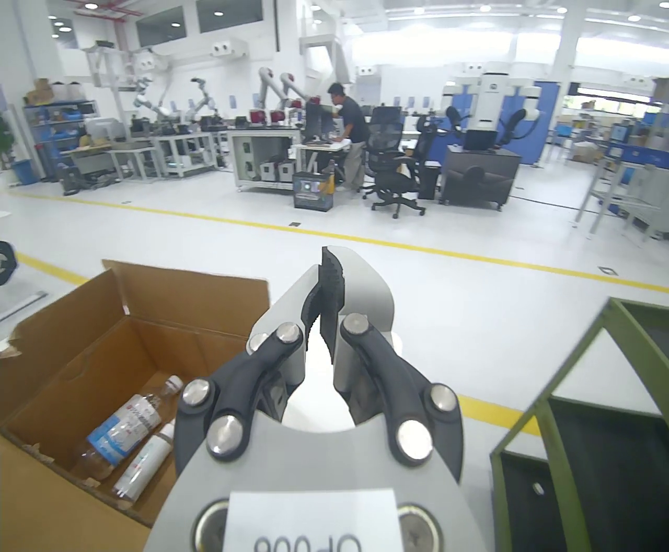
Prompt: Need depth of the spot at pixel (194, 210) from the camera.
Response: 323 cm

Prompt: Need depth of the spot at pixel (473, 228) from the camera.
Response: 280 cm

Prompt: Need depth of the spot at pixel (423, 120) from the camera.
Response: 281 cm

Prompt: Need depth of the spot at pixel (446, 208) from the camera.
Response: 334 cm

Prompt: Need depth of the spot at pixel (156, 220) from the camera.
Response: 295 cm

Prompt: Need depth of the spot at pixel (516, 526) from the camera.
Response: 64 cm

